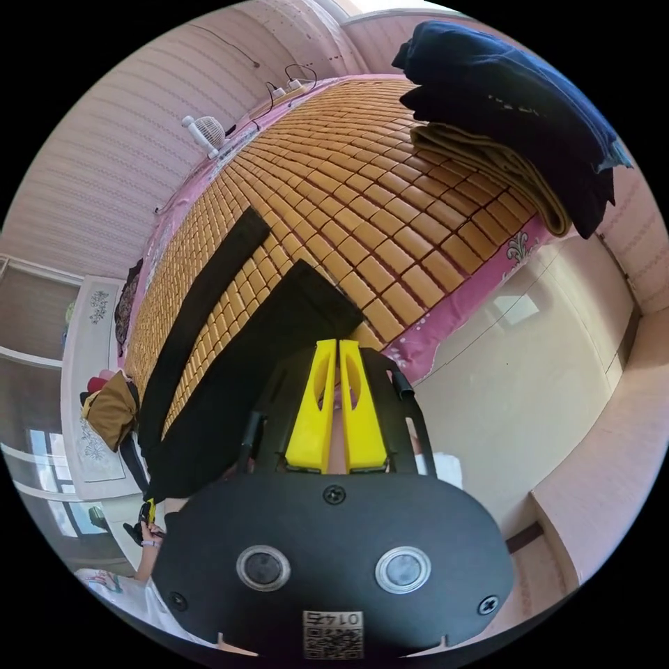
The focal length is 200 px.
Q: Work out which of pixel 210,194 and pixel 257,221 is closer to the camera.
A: pixel 257,221
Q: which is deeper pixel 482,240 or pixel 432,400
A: pixel 432,400
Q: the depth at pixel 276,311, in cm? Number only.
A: 24.3
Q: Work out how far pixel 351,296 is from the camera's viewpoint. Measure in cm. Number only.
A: 20.2
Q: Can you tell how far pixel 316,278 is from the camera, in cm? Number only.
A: 22.3
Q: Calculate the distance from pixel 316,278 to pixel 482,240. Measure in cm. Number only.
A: 18.8
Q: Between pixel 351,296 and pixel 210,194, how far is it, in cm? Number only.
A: 70.9
